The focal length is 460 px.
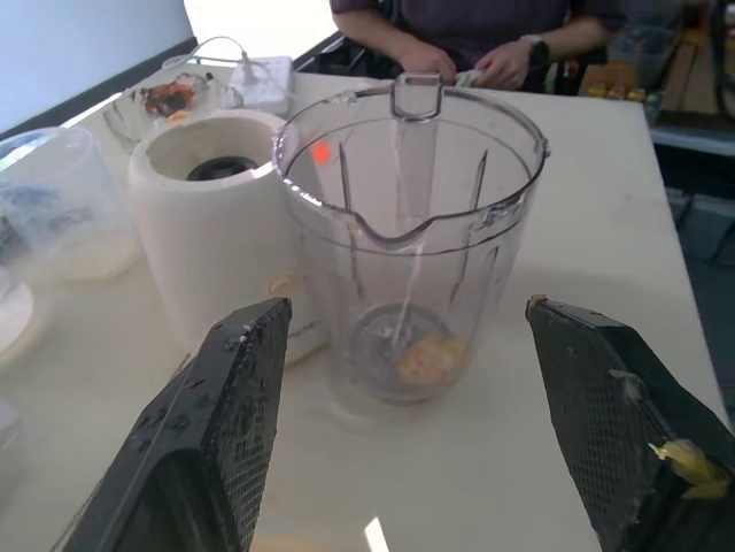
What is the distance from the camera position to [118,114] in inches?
24.61

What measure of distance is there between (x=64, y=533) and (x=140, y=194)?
0.667ft

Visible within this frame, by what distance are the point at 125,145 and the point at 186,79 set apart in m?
0.211

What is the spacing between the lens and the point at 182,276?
0.881 feet

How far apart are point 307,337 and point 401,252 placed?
0.527ft

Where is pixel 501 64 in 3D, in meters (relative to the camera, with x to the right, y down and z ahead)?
(0.242, -0.383, 0.816)

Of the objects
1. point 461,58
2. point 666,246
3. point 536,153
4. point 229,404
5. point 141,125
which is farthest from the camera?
point 461,58

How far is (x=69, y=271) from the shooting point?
0.405 metres

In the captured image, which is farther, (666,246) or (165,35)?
(165,35)

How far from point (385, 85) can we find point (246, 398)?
0.232 m

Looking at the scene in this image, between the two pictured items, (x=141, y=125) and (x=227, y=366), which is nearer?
(x=227, y=366)

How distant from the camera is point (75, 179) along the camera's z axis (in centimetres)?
36.0

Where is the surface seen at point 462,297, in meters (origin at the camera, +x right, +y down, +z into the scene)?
(0.046, 0.010, 0.220)

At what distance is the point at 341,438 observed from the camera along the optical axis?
300 mm

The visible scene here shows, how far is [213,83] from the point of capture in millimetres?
703

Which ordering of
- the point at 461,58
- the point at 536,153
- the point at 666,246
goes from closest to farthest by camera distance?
the point at 536,153 → the point at 666,246 → the point at 461,58

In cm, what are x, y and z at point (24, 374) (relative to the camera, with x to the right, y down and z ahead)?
(-26.3, 7.5, 34.4)

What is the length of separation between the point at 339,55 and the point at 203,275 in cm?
91.3

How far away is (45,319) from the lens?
381mm

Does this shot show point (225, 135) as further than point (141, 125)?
No

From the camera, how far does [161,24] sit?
91.3 centimetres

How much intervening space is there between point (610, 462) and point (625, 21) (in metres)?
1.062

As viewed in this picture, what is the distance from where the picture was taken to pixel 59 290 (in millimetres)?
405
